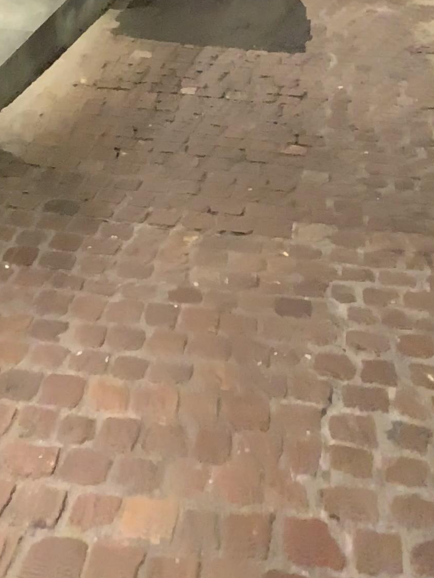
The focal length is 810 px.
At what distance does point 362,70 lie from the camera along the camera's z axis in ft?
12.2

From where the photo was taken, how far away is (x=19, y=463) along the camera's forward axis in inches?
63.6

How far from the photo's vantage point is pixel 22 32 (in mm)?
3491

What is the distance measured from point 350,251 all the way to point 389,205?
0.35 metres

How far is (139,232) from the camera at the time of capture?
94.1 inches

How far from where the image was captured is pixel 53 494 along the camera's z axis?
5.12ft

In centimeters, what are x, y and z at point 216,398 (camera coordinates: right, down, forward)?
(0, 24, 181)

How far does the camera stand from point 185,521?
153 centimetres

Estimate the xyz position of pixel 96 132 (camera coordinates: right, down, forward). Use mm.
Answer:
(-447, -581, 2988)

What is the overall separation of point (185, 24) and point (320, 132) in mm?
1419

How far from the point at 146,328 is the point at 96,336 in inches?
4.8

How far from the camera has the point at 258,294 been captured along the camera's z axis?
216 cm

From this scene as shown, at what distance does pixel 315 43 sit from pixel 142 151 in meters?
1.56

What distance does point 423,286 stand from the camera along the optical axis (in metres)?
2.24

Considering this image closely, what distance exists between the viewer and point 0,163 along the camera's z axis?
8.92ft

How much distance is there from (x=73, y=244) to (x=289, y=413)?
2.84 feet

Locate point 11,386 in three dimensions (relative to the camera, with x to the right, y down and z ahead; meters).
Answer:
(-0.45, 0.21, 1.80)
